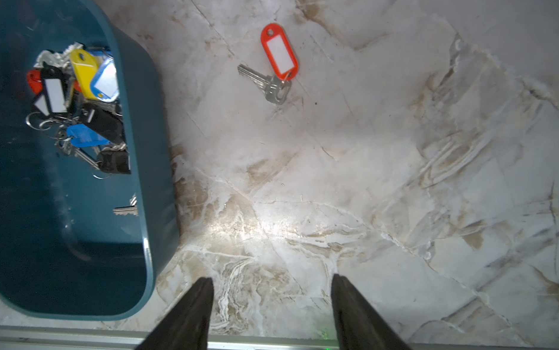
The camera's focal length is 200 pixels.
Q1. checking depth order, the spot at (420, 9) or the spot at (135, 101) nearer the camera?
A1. The spot at (135, 101).

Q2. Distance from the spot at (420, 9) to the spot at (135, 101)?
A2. 24.5 cm.

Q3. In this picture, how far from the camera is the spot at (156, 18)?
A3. 18.6 cm.

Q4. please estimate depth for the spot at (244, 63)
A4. 19.0 cm.

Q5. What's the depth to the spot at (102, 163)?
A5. 20.4 cm.

